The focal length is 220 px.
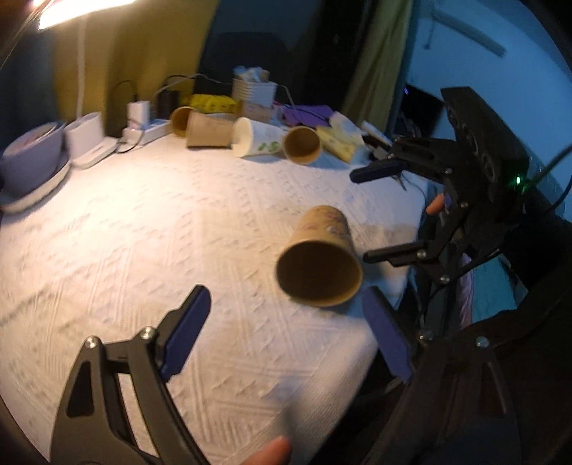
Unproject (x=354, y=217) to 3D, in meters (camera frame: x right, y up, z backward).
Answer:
(0.106, 0.023, -0.318)

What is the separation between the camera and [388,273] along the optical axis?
0.249 m

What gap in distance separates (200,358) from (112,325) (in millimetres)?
80

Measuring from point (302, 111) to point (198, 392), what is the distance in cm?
69.4

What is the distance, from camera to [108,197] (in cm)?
22.3

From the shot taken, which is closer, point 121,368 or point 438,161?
point 121,368

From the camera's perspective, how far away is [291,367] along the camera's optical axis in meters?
0.146

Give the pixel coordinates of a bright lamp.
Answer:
(78, 11)

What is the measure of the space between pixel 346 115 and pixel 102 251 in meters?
1.260

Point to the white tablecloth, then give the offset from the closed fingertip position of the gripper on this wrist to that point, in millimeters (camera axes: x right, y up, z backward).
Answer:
(142,233), offset (-153, 34, -72)

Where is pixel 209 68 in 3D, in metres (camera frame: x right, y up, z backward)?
(-0.256, 0.560, -0.563)

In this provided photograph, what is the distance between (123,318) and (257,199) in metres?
0.221

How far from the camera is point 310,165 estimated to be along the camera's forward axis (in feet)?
1.352

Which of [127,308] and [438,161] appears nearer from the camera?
[127,308]

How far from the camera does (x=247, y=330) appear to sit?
16.2 cm

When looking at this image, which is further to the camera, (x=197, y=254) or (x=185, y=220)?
(x=185, y=220)

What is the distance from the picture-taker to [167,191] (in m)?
0.263

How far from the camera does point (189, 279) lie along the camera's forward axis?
0.596 feet

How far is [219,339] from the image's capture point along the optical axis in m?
0.150
